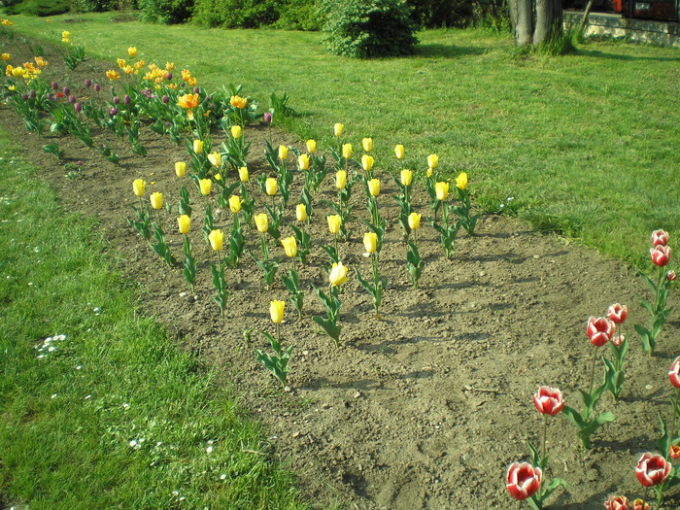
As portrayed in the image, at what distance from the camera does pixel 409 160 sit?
5.83 m

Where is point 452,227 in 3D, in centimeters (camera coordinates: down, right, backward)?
(-18, 74, -407)

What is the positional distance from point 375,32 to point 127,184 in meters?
6.80

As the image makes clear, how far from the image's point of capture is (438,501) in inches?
95.6

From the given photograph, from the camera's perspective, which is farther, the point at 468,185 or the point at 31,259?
the point at 468,185

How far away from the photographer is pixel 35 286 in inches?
161

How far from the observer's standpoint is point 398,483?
2529 millimetres

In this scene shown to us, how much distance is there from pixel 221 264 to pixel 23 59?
10.9m

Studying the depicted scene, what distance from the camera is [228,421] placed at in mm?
2883

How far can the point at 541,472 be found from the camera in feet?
6.81

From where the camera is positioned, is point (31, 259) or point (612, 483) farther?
point (31, 259)

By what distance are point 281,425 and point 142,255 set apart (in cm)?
212

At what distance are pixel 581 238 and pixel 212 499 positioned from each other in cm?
302

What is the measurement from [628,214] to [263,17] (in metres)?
14.4

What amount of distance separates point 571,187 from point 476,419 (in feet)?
9.71

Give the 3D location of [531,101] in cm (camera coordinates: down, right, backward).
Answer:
(-195, 244, -786)

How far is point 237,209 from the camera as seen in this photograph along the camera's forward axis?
3990 millimetres

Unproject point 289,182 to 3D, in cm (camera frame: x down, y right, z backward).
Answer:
(-60, -41, -509)

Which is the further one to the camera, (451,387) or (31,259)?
(31,259)

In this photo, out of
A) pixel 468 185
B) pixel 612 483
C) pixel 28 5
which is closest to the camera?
pixel 612 483

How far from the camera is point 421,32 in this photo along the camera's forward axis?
45.1 ft

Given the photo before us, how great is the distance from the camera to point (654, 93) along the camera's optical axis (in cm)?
786

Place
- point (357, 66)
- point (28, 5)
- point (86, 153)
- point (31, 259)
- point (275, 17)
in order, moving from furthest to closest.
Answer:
point (28, 5), point (275, 17), point (357, 66), point (86, 153), point (31, 259)
